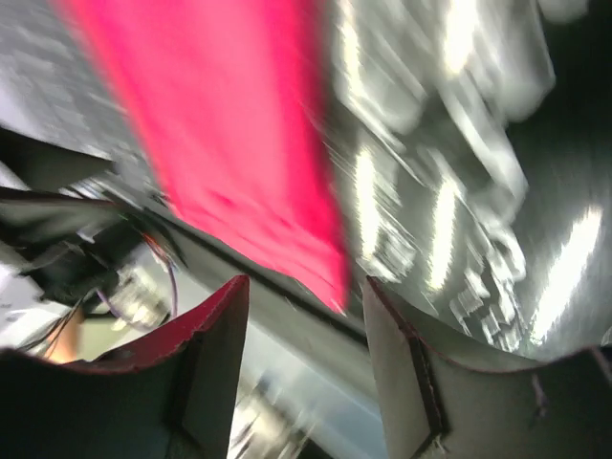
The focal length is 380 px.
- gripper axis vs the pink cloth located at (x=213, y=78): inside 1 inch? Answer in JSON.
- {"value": false}
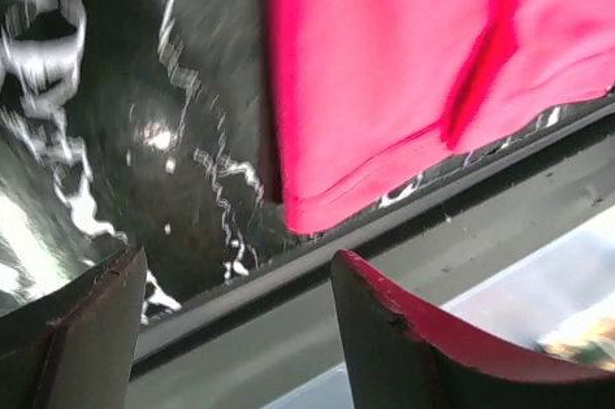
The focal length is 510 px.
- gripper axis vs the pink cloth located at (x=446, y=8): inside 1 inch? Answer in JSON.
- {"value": false}
